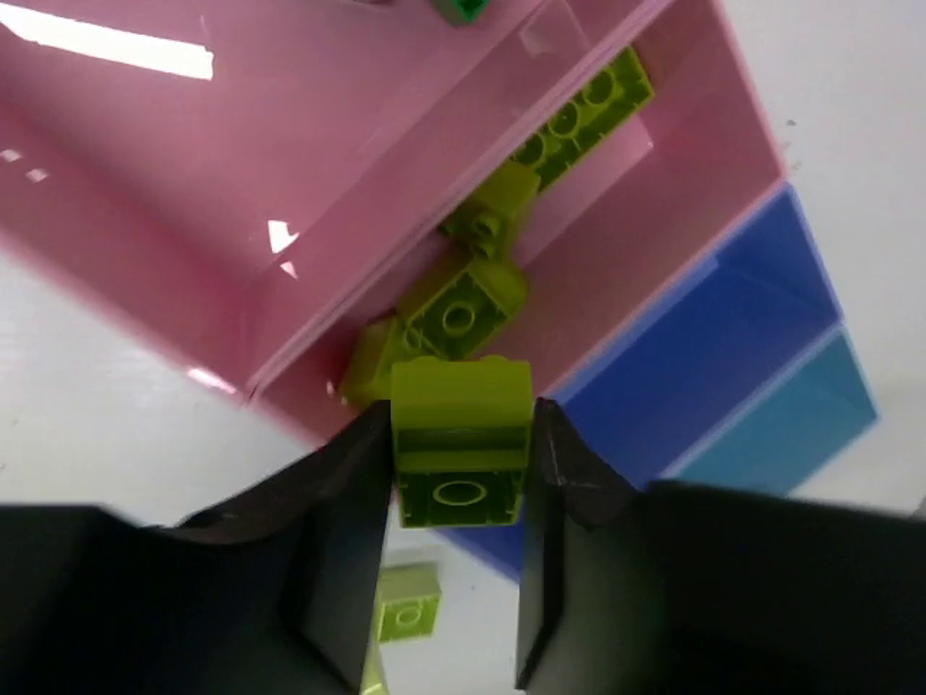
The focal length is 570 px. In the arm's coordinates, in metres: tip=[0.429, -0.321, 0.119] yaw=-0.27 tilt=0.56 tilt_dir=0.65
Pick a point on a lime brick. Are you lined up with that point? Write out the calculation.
Lime brick: at (460, 469)
Going straight down, the gripper lands at: (439, 416)
Error right in the picture: about -0.003 m
Error up in the picture: about -0.002 m
Picture right, in the arm's axes = (cos(yaw), sin(yaw)) = (cos(-0.27), sin(-0.27)) = (0.964, -0.267)
Picture up, in the arm's axes = (-sin(yaw), cos(yaw)) = (0.267, 0.964)
Move = error right * picture right + error up * picture up = -0.003 * (0.964, -0.267) + (-0.002) * (0.267, 0.964) = (-0.003, -0.001) m
Goal = tip + move = (0.429, -0.321) + (-0.003, -0.001) = (0.426, -0.322) m
Distance to move = sqrt((-0.003)^2 + (-0.001)^2) = 0.003 m
Lined up (within 0.02 m)? 0.003 < 0.02, so yes
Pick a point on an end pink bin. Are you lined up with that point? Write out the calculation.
End pink bin: at (219, 174)
Going straight down, the gripper lands at: (439, 416)
Error right in the picture: about -0.047 m
Error up in the picture: about 0.051 m
Picture right, in the arm's axes = (cos(yaw), sin(yaw)) = (cos(-0.27), sin(-0.27)) = (0.964, -0.267)
Picture up, in the arm's axes = (-sin(yaw), cos(yaw)) = (0.267, 0.964)
Move = error right * picture right + error up * picture up = -0.047 * (0.964, -0.267) + 0.051 * (0.267, 0.964) = (-0.032, 0.062) m
Goal = tip + move = (0.429, -0.321) + (-0.032, 0.062) = (0.397, -0.259) m
Distance to move = sqrt((-0.032)^2 + 0.062^2) = 0.070 m
Lined up (within 0.02 m)? 0.070 >= 0.02, so no
